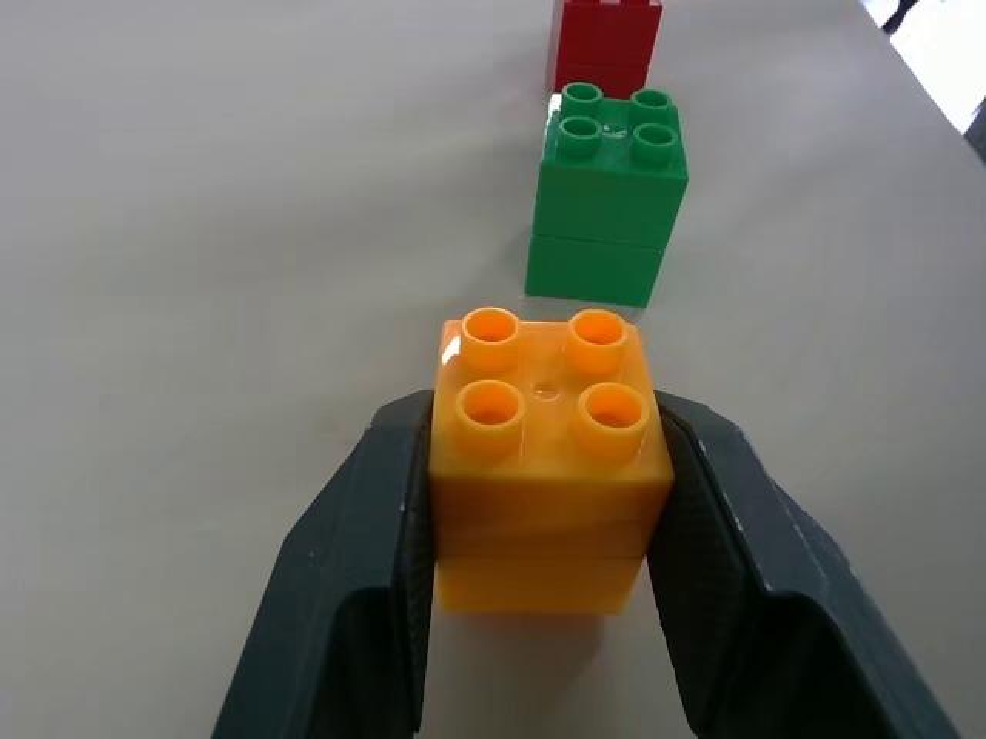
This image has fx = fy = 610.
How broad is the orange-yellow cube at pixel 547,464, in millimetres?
31 mm
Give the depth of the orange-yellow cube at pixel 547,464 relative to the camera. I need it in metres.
0.077 m
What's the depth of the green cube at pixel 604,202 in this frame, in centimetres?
13.9 cm
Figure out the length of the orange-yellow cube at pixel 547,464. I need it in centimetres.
4.5 cm
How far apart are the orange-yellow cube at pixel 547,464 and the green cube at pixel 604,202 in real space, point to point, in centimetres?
8.2 cm
